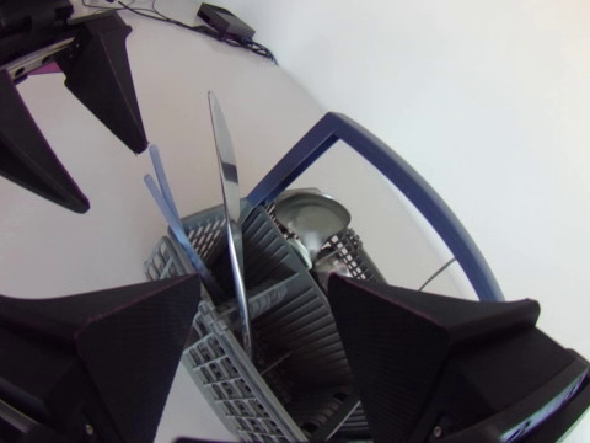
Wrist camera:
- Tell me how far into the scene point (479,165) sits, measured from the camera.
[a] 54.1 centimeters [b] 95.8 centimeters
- [a] 54.1 centimeters
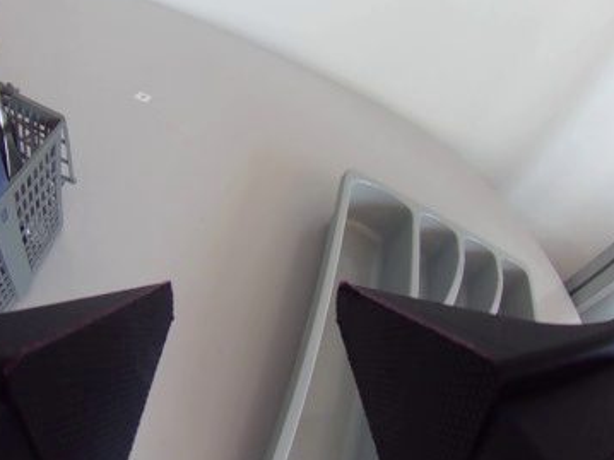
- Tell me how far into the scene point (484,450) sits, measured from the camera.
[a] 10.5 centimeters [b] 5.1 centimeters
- [b] 5.1 centimeters
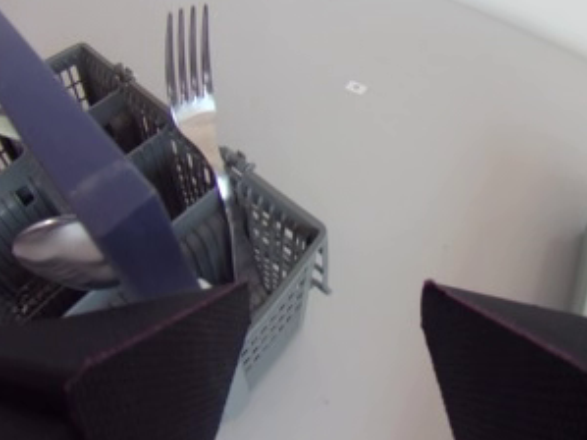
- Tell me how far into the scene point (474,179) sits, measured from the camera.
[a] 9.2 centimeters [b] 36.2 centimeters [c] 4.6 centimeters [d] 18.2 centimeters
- [b] 36.2 centimeters
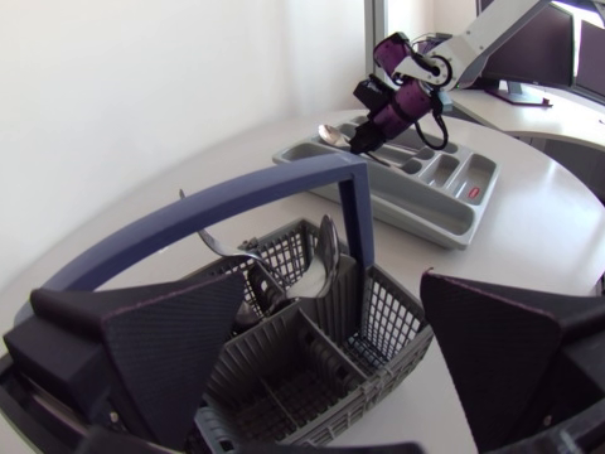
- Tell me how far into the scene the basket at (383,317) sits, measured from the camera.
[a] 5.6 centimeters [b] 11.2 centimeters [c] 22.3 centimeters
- [c] 22.3 centimeters
